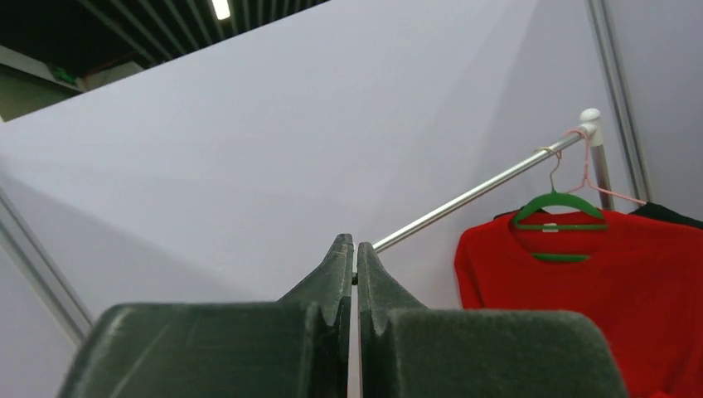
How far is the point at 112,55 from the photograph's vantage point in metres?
3.437

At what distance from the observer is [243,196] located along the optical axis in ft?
2.214

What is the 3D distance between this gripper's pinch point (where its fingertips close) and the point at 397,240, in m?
0.399

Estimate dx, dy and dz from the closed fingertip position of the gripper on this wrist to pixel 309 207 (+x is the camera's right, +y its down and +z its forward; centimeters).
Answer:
(-9.5, -0.9, 55.9)

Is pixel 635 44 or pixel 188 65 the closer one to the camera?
pixel 188 65

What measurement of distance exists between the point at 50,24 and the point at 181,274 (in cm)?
371.1

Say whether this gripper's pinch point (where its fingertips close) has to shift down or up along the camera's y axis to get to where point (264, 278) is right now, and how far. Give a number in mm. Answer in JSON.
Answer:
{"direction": "down", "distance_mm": 130}

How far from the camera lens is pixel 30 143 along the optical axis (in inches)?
22.82

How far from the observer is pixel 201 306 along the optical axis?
0.035 metres

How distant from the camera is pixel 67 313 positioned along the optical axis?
2.061ft

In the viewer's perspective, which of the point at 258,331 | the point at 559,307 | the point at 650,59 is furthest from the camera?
the point at 650,59

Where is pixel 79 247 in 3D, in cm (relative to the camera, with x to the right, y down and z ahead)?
(-48.7, 7.8, 61.7)

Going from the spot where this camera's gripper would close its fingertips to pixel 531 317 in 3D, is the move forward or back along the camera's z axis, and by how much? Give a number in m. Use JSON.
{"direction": "back", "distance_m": 0.115}

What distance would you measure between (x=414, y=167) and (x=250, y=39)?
39.9 centimetres

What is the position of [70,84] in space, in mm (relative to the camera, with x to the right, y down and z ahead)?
(-2831, -1169, 3485)

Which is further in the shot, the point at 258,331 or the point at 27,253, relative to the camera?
the point at 27,253

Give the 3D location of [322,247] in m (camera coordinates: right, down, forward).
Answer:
(-0.073, 0.091, 0.726)

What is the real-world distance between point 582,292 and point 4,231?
39.79 inches

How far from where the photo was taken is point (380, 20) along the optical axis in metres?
0.690

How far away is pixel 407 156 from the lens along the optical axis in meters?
0.746

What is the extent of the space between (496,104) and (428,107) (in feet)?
0.533

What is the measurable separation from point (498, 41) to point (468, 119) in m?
0.175

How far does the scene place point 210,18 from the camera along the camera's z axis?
10.992 feet

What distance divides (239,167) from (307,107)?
0.169 m

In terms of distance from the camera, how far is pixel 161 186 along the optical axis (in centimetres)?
63.7

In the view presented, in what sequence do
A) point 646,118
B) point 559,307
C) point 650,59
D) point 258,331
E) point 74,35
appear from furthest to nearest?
1. point 74,35
2. point 646,118
3. point 650,59
4. point 559,307
5. point 258,331

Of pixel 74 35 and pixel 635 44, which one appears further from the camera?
pixel 74 35
